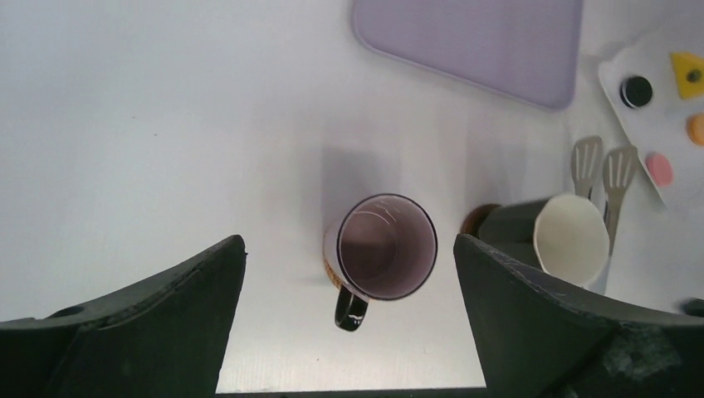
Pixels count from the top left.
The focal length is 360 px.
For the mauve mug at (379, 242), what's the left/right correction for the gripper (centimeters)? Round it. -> Right by 3 cm
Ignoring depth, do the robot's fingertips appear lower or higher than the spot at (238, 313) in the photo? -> Higher
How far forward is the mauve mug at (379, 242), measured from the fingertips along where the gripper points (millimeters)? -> 127 mm
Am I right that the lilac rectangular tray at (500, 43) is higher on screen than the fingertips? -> Yes
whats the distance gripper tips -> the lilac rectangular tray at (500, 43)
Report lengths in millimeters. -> 421 mm
